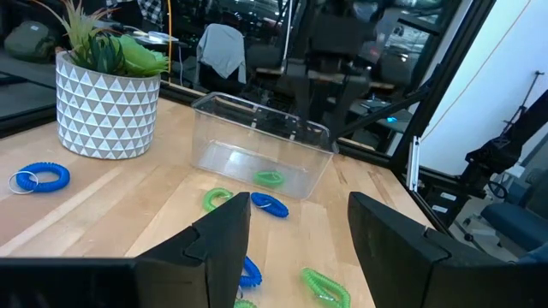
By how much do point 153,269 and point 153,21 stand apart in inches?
119.08

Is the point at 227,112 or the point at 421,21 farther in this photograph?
the point at 421,21

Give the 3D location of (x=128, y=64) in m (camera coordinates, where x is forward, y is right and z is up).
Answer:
(0.375, -0.201, 0.126)

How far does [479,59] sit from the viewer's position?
2463 mm

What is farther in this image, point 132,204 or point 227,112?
point 227,112

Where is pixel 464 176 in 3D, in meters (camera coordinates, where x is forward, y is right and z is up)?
(0.816, 0.559, -0.058)

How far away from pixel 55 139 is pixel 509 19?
10.551ft

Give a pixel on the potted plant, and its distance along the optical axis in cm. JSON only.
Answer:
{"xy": [107, 81], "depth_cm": 35.5}

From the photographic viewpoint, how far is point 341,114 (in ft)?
1.113

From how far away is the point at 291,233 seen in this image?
0.381 metres

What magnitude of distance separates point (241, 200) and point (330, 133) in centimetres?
26.8

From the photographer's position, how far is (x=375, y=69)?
1.080 feet

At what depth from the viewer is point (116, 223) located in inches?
11.83

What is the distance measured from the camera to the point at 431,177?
2.567 ft

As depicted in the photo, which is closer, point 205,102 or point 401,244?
point 401,244

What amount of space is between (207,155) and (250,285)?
22.8cm

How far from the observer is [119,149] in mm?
403

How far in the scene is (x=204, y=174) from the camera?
17.72 inches
